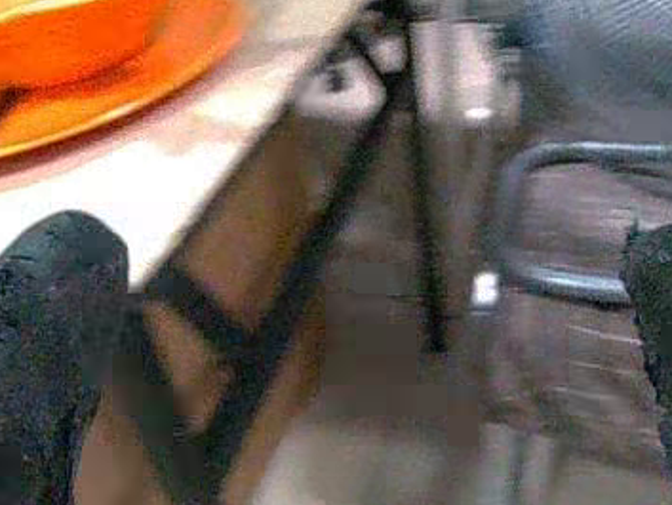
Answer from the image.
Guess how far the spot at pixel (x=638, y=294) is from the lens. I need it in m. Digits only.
0.098
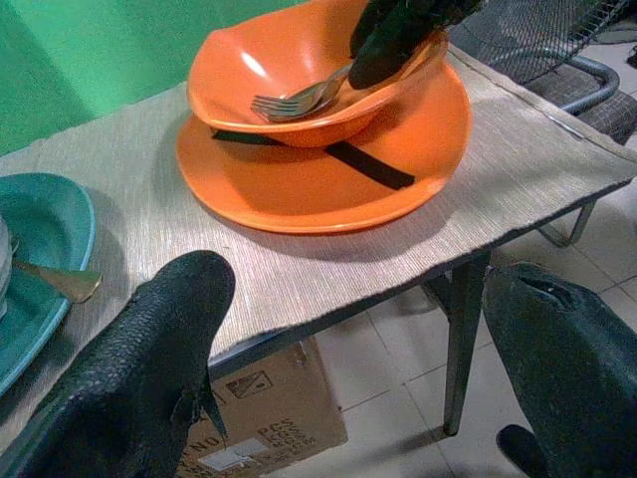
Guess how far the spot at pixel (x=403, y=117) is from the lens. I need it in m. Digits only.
0.293
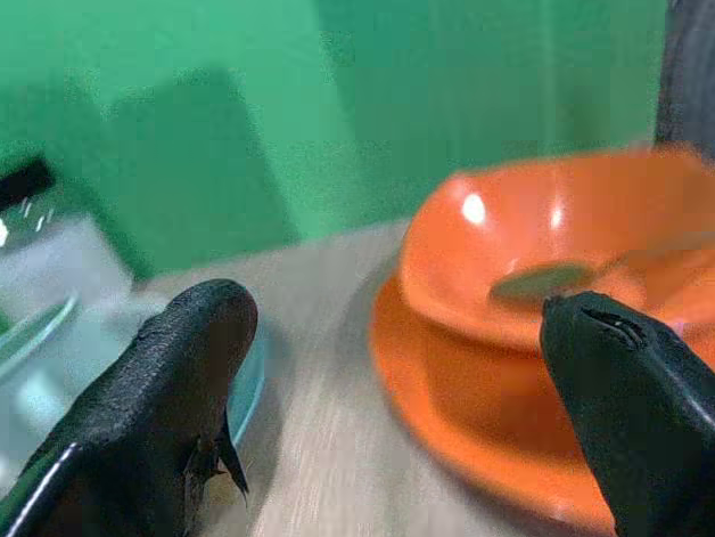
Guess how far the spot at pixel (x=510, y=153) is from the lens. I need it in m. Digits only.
0.401
